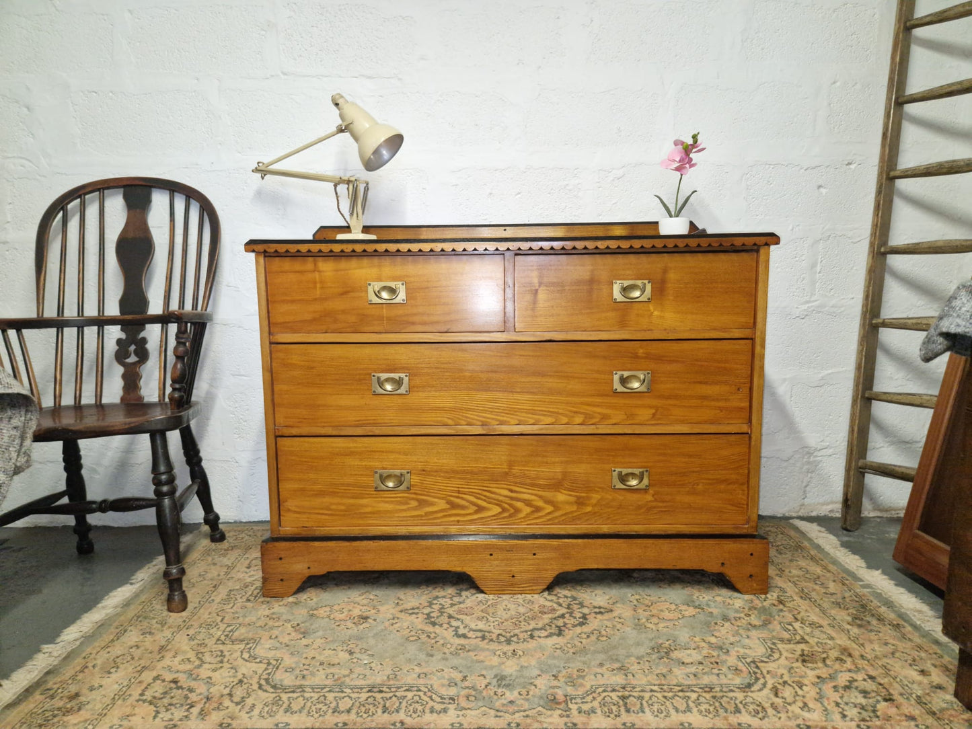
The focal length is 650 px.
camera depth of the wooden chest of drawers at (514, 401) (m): 1.40
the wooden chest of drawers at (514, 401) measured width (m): 1.06
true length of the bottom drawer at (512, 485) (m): 1.02
